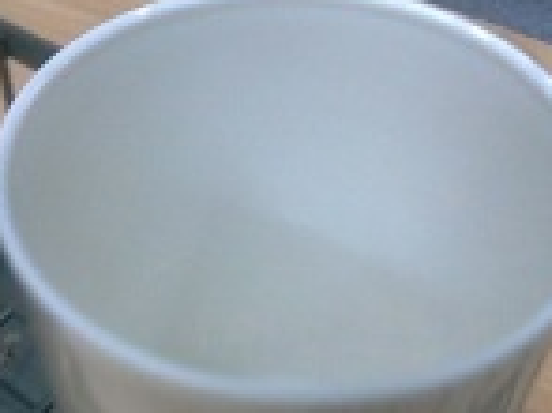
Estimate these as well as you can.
Say whether the white paper cup at x=294, y=290 is located less than 300 millimetres from the camera that shot this.
=> yes
Say whether pixel x=291, y=407 is located less than 100 millimetres from the camera that shot this.
=> yes
Say whether pixel x=456, y=103 is located less than 200 millimetres from the camera that shot this.
=> yes
Say whether pixel x=189, y=268 is located less than 350 millimetres from the camera that shot this.
=> yes
Say whether pixel x=475, y=35 is located less than 70 millimetres from the camera that shot this.
=> no
Say whether pixel x=80, y=28 is located less than 800 millimetres from the camera that shot this.
=> yes
I'd like the distance from the camera to pixel x=381, y=351. (Unit: millimetres) No need to be exact. Leave out the unit.
=> 147
